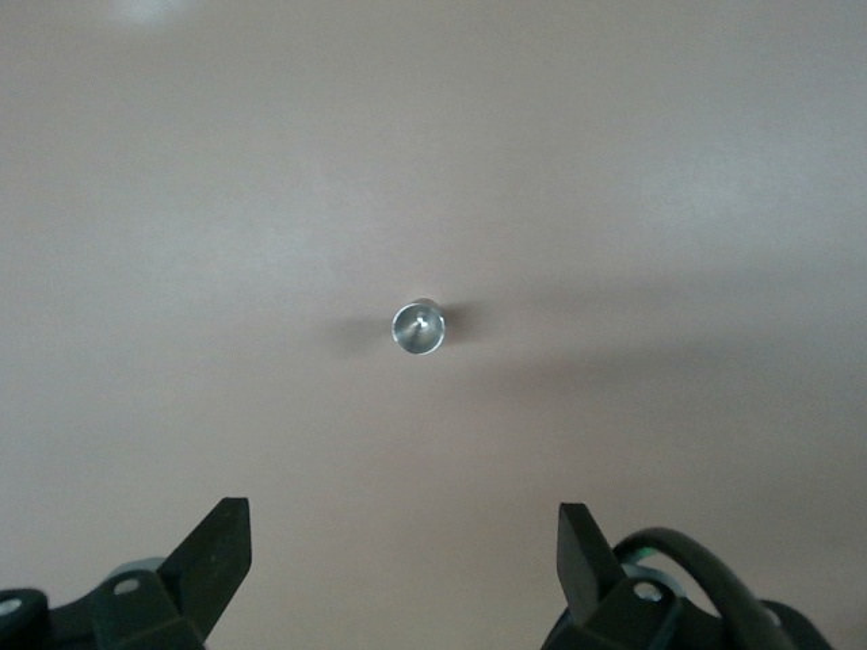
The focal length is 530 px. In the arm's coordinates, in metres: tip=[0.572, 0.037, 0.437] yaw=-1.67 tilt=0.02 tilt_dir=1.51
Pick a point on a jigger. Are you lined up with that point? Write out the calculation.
Jigger: pixel (419, 327)
Going straight down, the gripper lands at: (437, 350)
Gap right in the image ≈ -0.014 m
Gap up in the image ≈ 0.037 m
Image right, in the arm's axes = (cos(yaw), sin(yaw)) = (cos(-1.67), sin(-1.67)) = (-0.099, -0.995)
Image up, in the arm's axes = (-sin(yaw), cos(yaw)) = (0.995, -0.099)
Move = gap right · image right + gap up · image up = -0.014 · (-0.099, -0.995) + 0.037 · (0.995, -0.099) = (0.038, 0.010) m
Goal = tip + move = (0.572, 0.037) + (0.038, 0.010) = (0.610, 0.047) m
Distance to move = √(0.038² + 0.010²) = 0.039 m
Lined up (within 0.02 m)? 0.039 ≥ 0.02, so no
